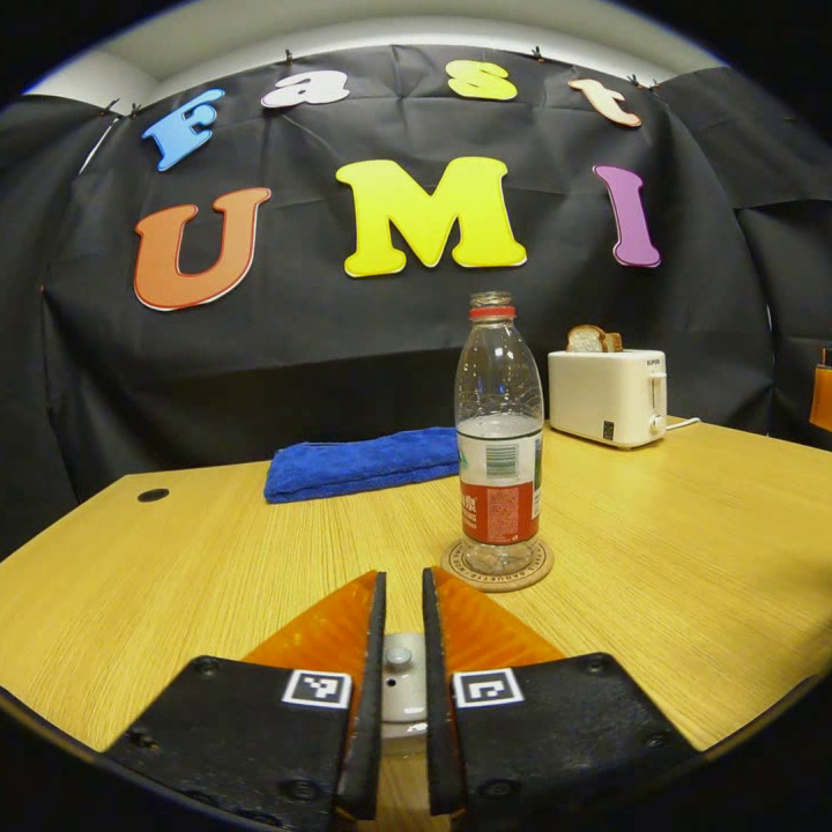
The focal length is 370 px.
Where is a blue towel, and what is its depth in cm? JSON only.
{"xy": [317, 469], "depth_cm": 47.3}
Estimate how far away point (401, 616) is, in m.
0.22
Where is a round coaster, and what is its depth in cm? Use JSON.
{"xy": [512, 581], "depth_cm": 23.8}
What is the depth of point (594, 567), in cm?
23.7
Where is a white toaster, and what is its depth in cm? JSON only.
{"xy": [610, 385], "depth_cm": 47.1}
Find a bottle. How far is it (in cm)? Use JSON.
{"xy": [497, 385], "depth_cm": 21.5}
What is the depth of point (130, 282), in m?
0.55
